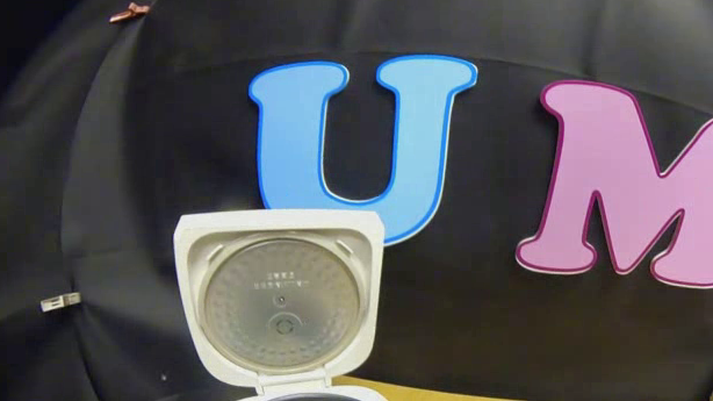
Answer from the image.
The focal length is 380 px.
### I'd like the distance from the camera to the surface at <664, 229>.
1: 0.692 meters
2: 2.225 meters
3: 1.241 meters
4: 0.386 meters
4

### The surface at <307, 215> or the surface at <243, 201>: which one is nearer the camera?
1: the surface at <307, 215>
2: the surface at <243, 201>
1

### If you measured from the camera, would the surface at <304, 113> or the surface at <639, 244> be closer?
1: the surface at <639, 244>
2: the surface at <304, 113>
1

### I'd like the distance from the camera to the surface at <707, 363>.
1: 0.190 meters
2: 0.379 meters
2

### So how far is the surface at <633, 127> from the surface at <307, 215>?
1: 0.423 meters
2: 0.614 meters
1

